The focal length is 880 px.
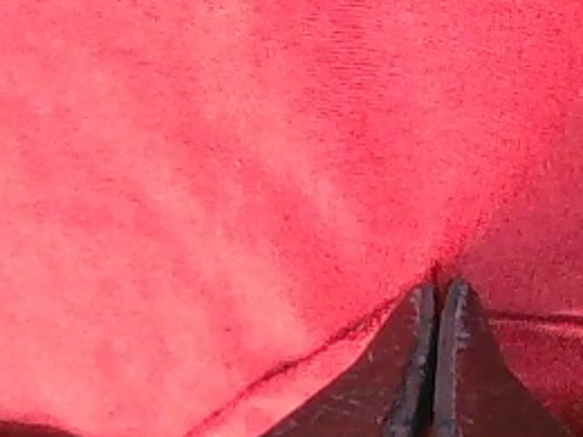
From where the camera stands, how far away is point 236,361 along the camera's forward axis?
0.180m

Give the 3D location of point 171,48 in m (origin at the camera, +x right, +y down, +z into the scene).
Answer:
(-0.017, -0.025, 0.137)

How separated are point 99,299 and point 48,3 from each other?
6.2 cm

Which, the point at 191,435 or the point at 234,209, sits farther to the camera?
the point at 191,435

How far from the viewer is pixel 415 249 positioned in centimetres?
14.9

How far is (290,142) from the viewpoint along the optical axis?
14.2cm

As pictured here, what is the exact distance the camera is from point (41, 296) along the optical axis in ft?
0.598

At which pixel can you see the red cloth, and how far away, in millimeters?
(456, 1), 119 millimeters

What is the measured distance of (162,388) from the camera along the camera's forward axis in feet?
0.631

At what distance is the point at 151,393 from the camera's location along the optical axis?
194 mm

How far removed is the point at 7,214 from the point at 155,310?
3.1 centimetres

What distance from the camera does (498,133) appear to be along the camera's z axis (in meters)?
0.131

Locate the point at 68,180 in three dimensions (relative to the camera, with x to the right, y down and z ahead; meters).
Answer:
(-0.037, -0.007, 0.160)

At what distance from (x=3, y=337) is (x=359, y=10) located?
11.0 cm

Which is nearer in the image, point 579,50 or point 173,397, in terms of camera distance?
point 579,50

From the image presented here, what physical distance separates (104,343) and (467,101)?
9.5 cm

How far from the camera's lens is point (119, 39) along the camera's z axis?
0.455ft
